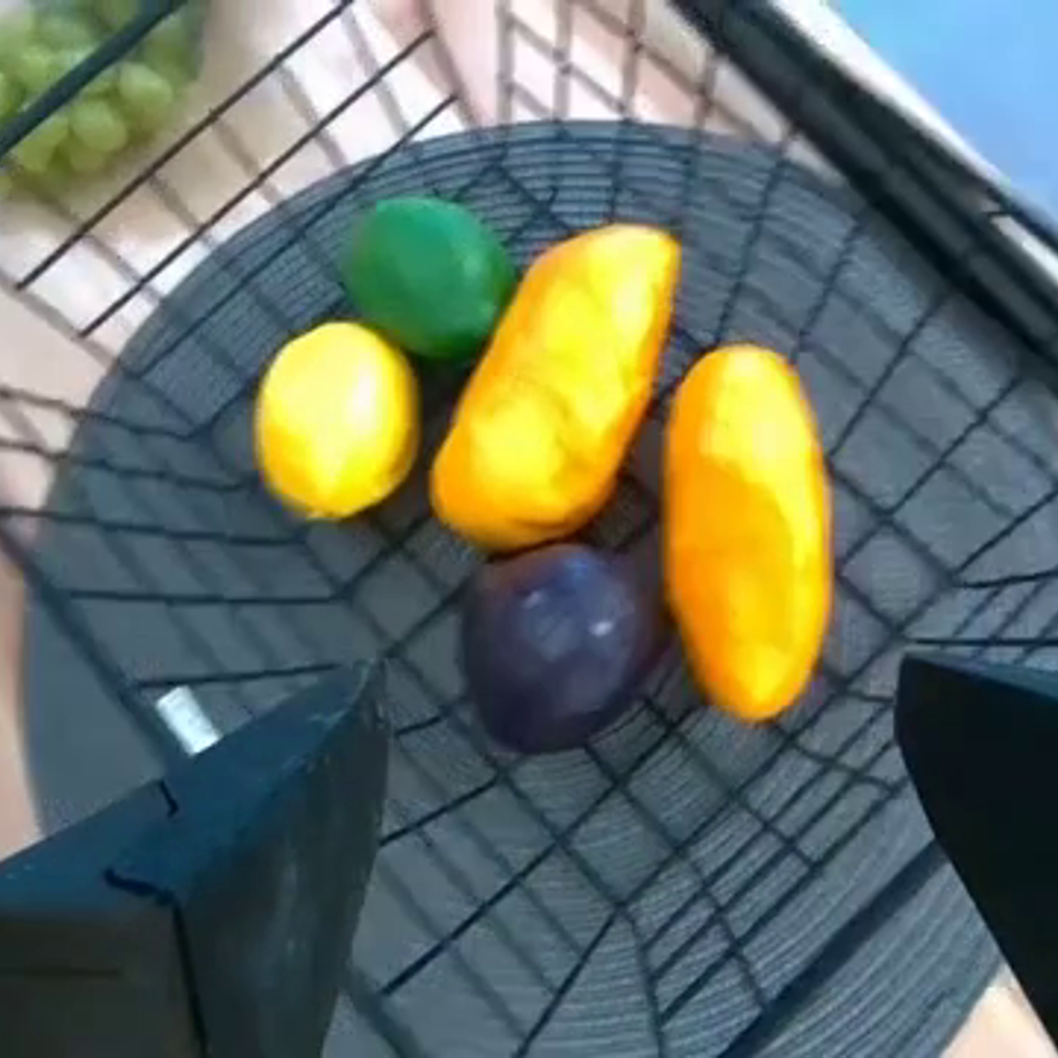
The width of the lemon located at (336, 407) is 5.1 cm.
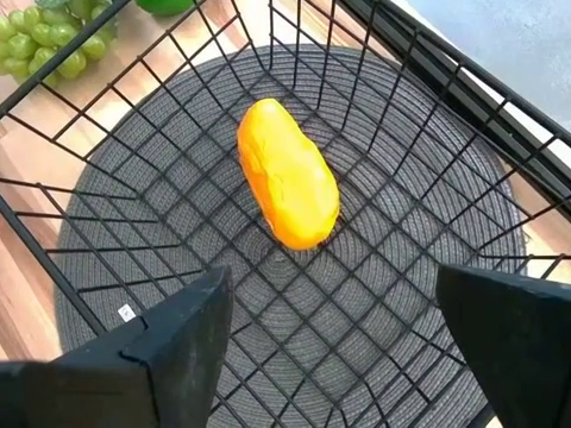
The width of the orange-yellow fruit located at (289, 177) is 5.4 cm.
